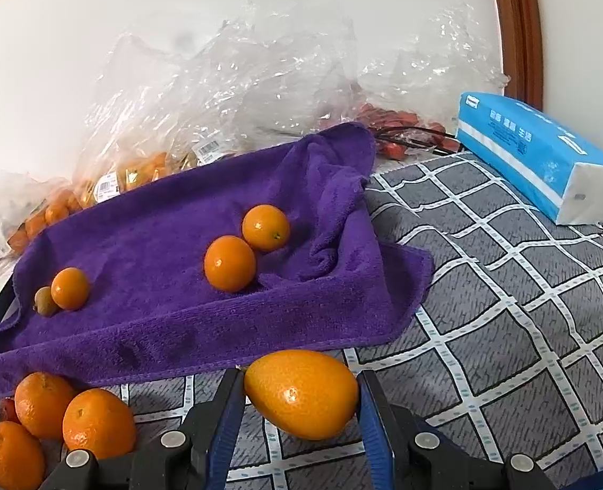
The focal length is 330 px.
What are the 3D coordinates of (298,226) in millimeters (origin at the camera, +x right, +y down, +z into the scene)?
(-2, -13, 237)

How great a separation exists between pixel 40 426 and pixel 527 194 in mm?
358

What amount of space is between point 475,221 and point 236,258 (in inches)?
6.46

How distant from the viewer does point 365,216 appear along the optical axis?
0.588 feet

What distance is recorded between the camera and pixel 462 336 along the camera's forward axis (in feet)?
0.447

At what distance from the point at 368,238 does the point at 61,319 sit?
0.238 m

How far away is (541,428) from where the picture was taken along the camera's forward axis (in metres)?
0.089

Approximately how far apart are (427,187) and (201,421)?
0.244 meters

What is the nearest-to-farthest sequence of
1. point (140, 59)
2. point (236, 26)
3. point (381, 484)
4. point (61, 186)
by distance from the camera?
point (381, 484) → point (236, 26) → point (140, 59) → point (61, 186)

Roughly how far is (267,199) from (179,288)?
0.338 ft

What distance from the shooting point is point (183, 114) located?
37.7cm

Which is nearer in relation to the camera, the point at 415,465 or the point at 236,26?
the point at 415,465

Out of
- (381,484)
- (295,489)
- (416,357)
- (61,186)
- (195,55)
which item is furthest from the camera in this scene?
(61,186)

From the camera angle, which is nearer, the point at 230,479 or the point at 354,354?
the point at 230,479

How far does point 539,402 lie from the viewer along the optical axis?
0.097 meters

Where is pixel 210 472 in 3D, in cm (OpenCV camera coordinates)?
(-2.2, 5.2, 6.1)

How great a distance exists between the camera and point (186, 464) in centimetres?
6.3

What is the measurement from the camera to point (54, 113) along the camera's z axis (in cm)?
39.3

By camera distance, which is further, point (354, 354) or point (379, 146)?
point (379, 146)

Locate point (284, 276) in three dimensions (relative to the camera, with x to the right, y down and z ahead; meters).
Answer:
(-0.010, 0.019, 0.193)

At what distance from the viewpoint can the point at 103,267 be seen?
25.4 centimetres

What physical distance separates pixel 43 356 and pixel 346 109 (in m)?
0.345

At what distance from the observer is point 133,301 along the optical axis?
0.680 feet
